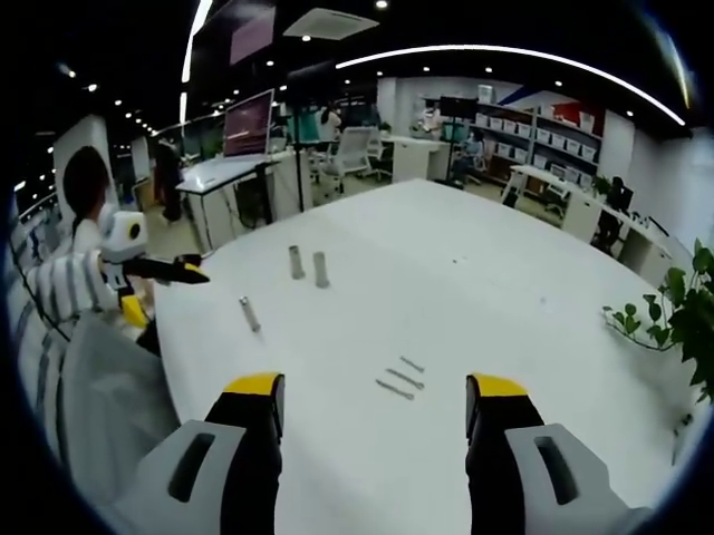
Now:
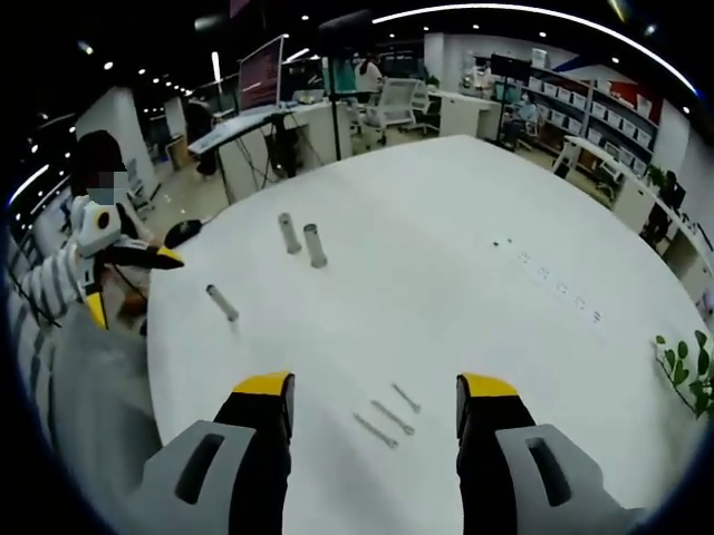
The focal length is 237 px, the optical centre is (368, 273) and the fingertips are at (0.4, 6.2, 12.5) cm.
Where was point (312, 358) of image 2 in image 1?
[334, 350]
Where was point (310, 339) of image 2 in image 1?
[329, 337]
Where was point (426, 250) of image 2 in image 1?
[405, 270]
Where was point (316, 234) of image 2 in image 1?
[323, 260]
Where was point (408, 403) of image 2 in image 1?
[414, 368]
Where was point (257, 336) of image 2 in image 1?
[282, 342]
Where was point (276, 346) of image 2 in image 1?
[299, 348]
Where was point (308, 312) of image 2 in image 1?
[323, 319]
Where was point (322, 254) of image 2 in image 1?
[326, 278]
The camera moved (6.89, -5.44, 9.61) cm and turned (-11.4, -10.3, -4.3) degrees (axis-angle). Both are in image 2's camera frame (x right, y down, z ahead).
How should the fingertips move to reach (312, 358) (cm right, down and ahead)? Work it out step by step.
Same point in image 1: (334, 350)
Lens distortion: small
Without the rotation = (334, 350) rotated by (11.4, 10.3, 4.3) degrees = (374, 299)
Disparity in x = 374 - 312 = 62 px
Pixels from centre = 374 - 368 = 6 px
Depth = (focal length · move right - pixels from centre · move ahead) / disparity = (237 · 6.89 - 6 · 9.61) / 62 = (1632.93 - 57.66) / 62 = 1575.27 / 62 = 25.4 cm
Right of the camera ≈ -6.3 cm
Down from the camera ≈ 9.7 cm
From the fingertips = (right, down, depth) - fingertips = (-6.3, 9.7, 25.4) - (0.4, 6.2, 12.5) = (-6.7, 3.5, 12.9) cm
Between the fingers? no
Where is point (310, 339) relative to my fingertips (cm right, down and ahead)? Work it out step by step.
Same point in image 1: (329, 337)
Lens distortion: small
Without the rotation = (329, 337) rotated by (11.4, 10.3, 4.3) degrees = (370, 286)
Disparity in x = 370 - 310 = 60 px
Pixels from centre = 370 - 368 = 2 px
Depth = (focal length · move right - pixels from centre · move ahead) / disparity = (237 · 6.89 - 2 · 9.61) / 60 = (1632.93 - 19.22) / 60 = 1613.71 / 60 = 26.9 cm
Right of the camera ≈ -6.8 cm
Down from the camera ≈ 7.8 cm
From the fingertips = (right, down, depth) - fingertips = (-6.8, 7.8, 26.9) - (0.4, 6.2, 12.5) = (-7.2, 1.6, 14.4) cm
Between the fingers? no
